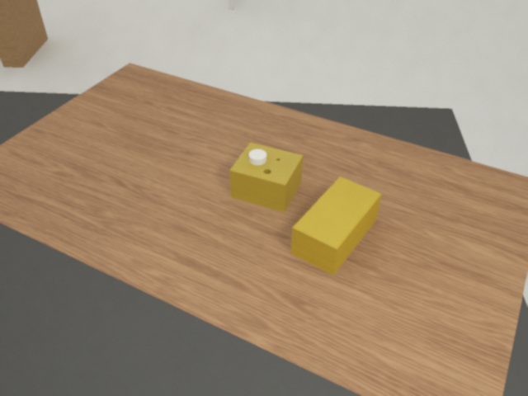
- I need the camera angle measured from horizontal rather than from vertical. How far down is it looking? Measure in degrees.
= 42
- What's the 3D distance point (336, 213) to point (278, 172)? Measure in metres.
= 0.09
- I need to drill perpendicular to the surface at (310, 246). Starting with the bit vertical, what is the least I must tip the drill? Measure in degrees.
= 90
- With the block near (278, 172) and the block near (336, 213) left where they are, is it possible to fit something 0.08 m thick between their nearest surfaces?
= no
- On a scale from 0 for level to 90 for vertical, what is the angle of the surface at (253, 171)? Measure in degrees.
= 1
